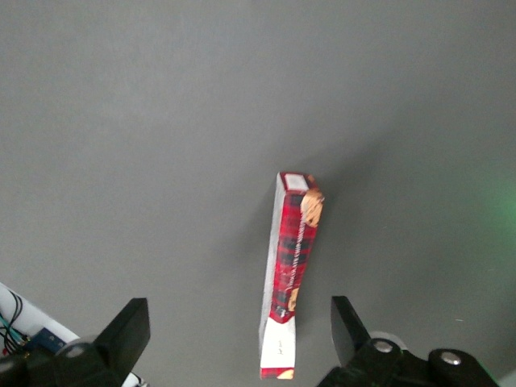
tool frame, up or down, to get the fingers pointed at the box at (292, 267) down
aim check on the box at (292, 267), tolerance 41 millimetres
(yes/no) no
